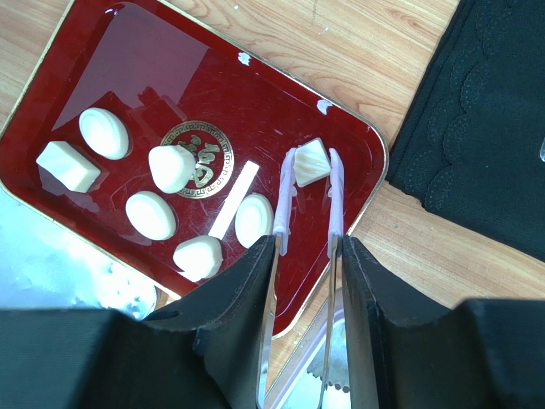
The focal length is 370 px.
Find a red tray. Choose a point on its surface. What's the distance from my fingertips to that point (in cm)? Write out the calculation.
Where the fingertips would meet: at (305, 245), depth ≈ 14.9 cm
Red tray: at (136, 61), depth ≈ 26.0 cm
Forward = object depth - fingertip depth = 26.0 - 14.9 = 11.1 cm
Right of the fingertips ≈ -12.1 cm
Down from the fingertips ≈ -11.8 cm
Total distance = √(forward² + right² + down²) = √(11.1² + (-12.1)² + (-11.8)²) = 20.2 cm
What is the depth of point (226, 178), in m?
0.260
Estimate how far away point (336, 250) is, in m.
0.140
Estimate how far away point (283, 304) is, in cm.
26.1
